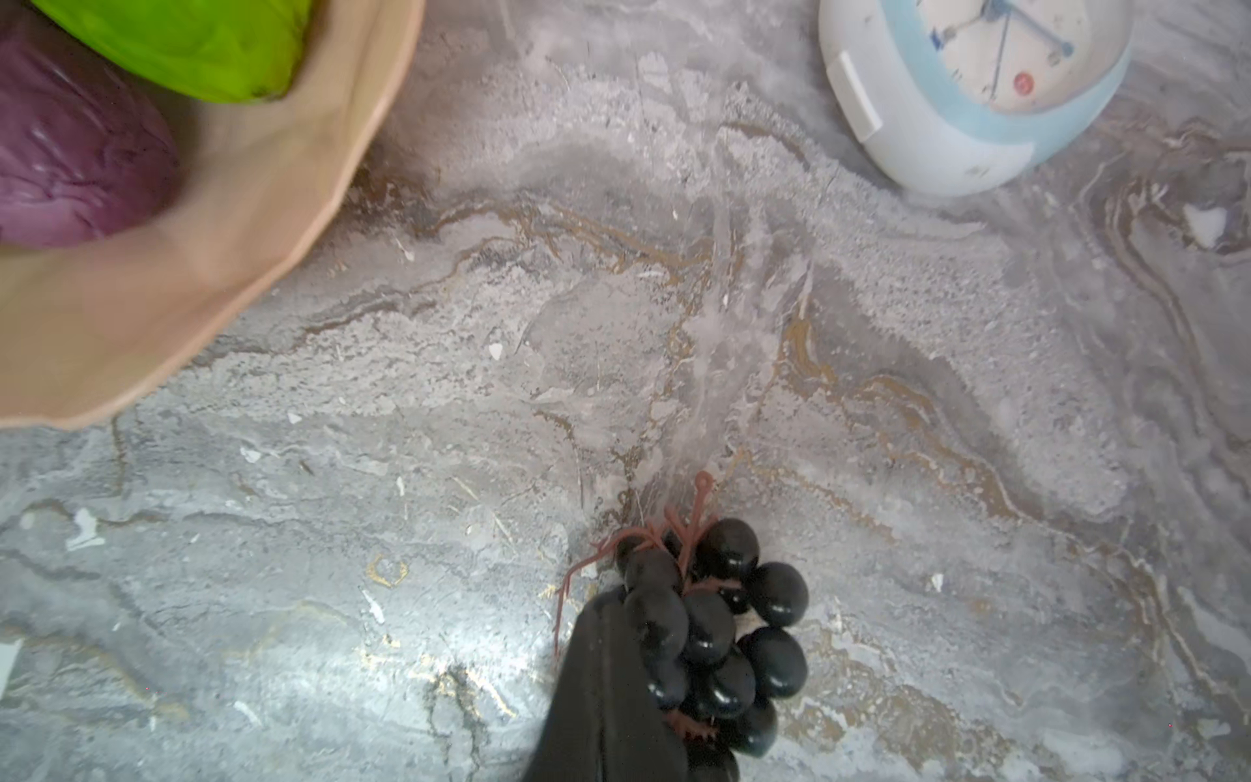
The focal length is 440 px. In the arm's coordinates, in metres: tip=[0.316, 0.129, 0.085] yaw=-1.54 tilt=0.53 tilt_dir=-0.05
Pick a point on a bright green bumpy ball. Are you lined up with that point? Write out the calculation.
Bright green bumpy ball: at (219, 50)
Going straight down, the gripper lands at: (580, 536)
Gap right in the image ≈ -0.102 m
Gap up in the image ≈ 0.139 m
Image right, in the arm's axes = (cos(yaw), sin(yaw)) = (cos(-1.54), sin(-1.54)) = (0.031, -1.000)
Image up, in the arm's axes = (-sin(yaw), cos(yaw)) = (1.000, 0.031)
Move = gap right · image right + gap up · image up = -0.102 · (0.031, -1.000) + 0.139 · (1.000, 0.031) = (0.136, 0.106) m
Goal = tip + move = (0.316, 0.129) + (0.136, 0.106) = (0.452, 0.235) m
Length of the move = √(0.136² + 0.106²) = 0.172 m
Lined up (within 0.02 m)? 0.172 ≥ 0.02, so no
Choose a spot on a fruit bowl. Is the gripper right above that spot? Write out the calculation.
Fruit bowl: at (111, 307)
Going straight down, the gripper lands at: (580, 536)
Gap right in the image ≈ -0.142 m
Gap up in the image ≈ 0.074 m
Image right, in the arm's axes = (cos(yaw), sin(yaw)) = (cos(-1.54), sin(-1.54)) = (0.031, -1.000)
Image up, in the arm's axes = (-sin(yaw), cos(yaw)) = (1.000, 0.031)
Move = gap right · image right + gap up · image up = -0.142 · (0.031, -1.000) + 0.074 · (1.000, 0.031) = (0.070, 0.144) m
Goal = tip + move = (0.316, 0.129) + (0.070, 0.144) = (0.386, 0.273) m
Length of the move = √(0.070² + 0.144²) = 0.160 m
Lined up (within 0.02 m)? 0.160 ≥ 0.02, so no
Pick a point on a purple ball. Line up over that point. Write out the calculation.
Purple ball: at (88, 156)
Going straight down, the gripper lands at: (580, 536)
Gap right in the image ≈ -0.136 m
Gap up in the image ≈ 0.110 m
Image right, in the arm's axes = (cos(yaw), sin(yaw)) = (cos(-1.54), sin(-1.54)) = (0.031, -1.000)
Image up, in the arm's axes = (-sin(yaw), cos(yaw)) = (1.000, 0.031)
Move = gap right · image right + gap up · image up = -0.136 · (0.031, -1.000) + 0.110 · (1.000, 0.031) = (0.106, 0.139) m
Goal = tip + move = (0.316, 0.129) + (0.106, 0.139) = (0.422, 0.268) m
Length of the move = √(0.106² + 0.139²) = 0.175 m
Already lined up (within 0.02 m)? 0.175 ≥ 0.02, so no
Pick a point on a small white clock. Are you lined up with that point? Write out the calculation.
Small white clock: at (971, 85)
Going straight down, the gripper lands at: (580, 536)
Gap right in the image ≈ 0.133 m
Gap up in the image ≈ 0.148 m
Image right, in the arm's axes = (cos(yaw), sin(yaw)) = (cos(-1.54), sin(-1.54)) = (0.031, -1.000)
Image up, in the arm's axes = (-sin(yaw), cos(yaw)) = (1.000, 0.031)
Move = gap right · image right + gap up · image up = 0.133 · (0.031, -1.000) + 0.148 · (1.000, 0.031) = (0.152, -0.128) m
Goal = tip + move = (0.316, 0.129) + (0.152, -0.128) = (0.468, 0.001) m
Length of the move = √(0.152² + (-0.128)²) = 0.199 m
Lined up (within 0.02 m)? 0.199 ≥ 0.02, so no
